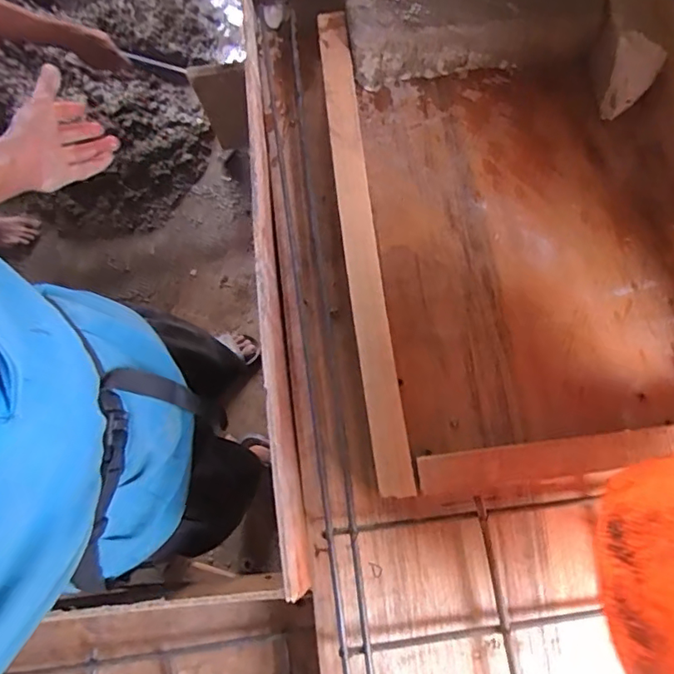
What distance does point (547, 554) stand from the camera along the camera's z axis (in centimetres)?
49.3

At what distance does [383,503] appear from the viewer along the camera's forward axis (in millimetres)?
526

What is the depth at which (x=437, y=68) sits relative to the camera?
0.627 meters

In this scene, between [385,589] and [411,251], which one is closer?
[385,589]

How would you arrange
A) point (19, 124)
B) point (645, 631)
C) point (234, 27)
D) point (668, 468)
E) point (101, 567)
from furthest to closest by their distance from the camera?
point (234, 27), point (19, 124), point (101, 567), point (668, 468), point (645, 631)

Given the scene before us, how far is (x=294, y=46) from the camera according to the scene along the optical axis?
0.652 m

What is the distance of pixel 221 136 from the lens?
839 mm

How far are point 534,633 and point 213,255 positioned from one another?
140.3 cm

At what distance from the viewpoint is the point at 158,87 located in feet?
5.856

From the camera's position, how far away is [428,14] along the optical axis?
57.5cm

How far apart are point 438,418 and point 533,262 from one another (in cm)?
21.0

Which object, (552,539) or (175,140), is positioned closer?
(552,539)

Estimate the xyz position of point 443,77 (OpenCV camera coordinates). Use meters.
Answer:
(0.137, -0.329, 0.644)

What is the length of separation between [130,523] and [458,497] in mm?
322

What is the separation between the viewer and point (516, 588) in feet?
1.599

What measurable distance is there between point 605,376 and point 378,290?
0.260 meters

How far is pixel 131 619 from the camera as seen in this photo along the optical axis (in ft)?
1.979

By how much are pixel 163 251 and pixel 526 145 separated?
131.6 centimetres

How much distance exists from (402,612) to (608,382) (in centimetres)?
31.7

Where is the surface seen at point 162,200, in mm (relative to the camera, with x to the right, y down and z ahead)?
(-547, -435, 1699)

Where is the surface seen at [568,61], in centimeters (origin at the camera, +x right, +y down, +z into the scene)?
(28.2, -33.3, 60.2)

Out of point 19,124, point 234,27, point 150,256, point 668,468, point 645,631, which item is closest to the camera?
point 645,631

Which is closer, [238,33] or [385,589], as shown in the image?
[385,589]
